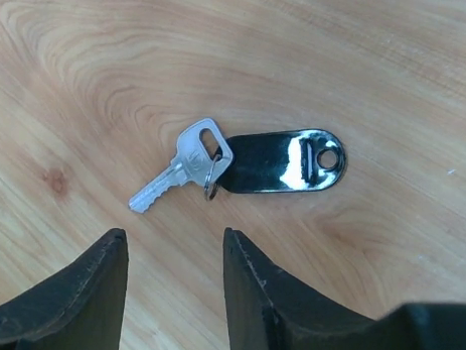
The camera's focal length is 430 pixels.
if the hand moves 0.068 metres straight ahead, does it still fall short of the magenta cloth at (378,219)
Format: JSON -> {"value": null}
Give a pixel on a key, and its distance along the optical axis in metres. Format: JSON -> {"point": [184, 166], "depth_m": 0.175}
